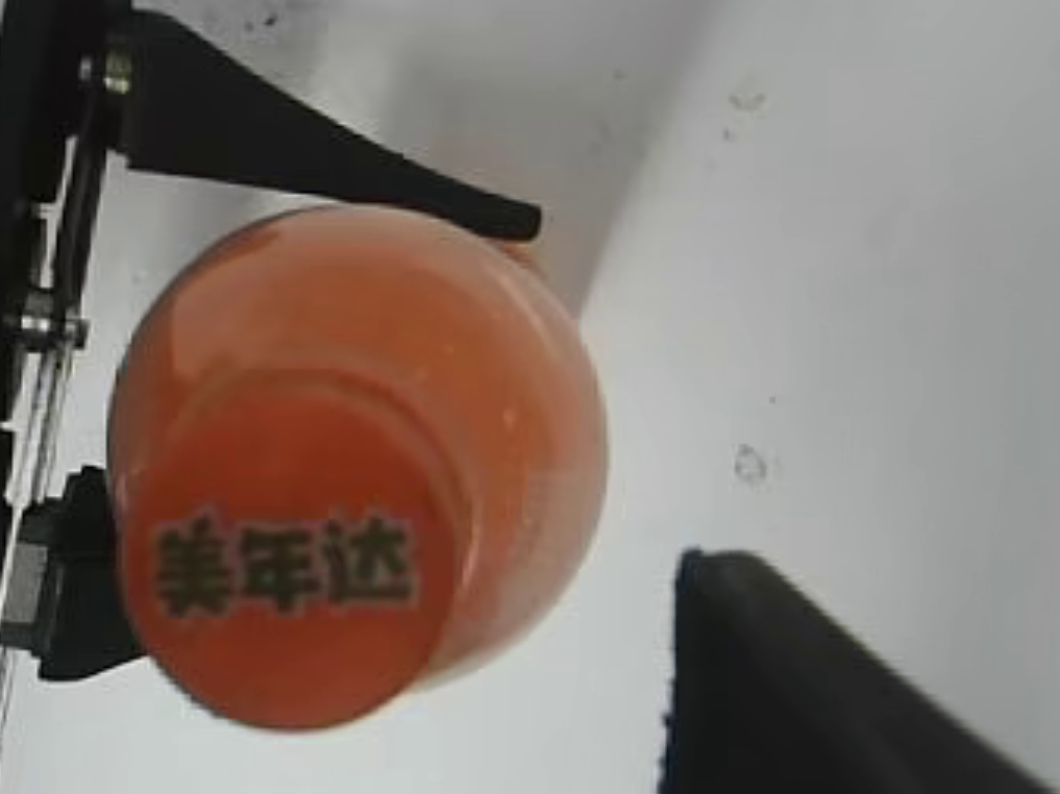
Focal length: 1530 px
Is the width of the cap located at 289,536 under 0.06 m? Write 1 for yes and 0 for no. 1
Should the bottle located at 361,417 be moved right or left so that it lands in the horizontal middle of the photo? right
